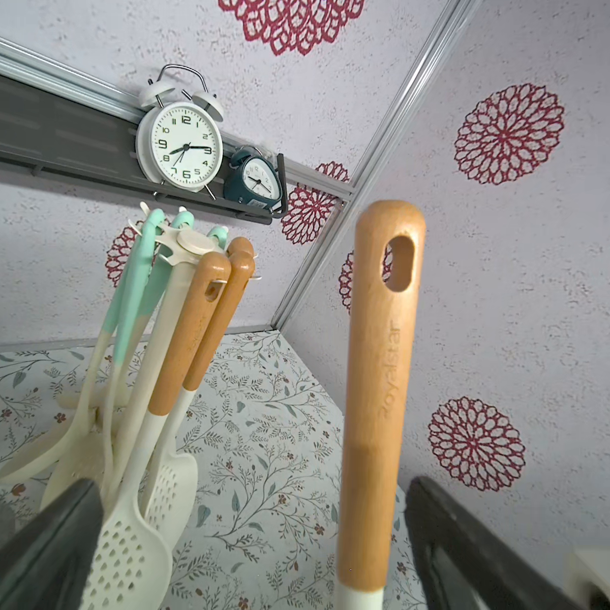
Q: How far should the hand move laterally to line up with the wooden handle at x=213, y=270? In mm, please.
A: 31 millimeters left
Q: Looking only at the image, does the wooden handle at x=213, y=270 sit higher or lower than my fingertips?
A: higher
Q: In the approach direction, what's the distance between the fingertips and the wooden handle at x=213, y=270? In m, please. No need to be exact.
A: 0.14 meters
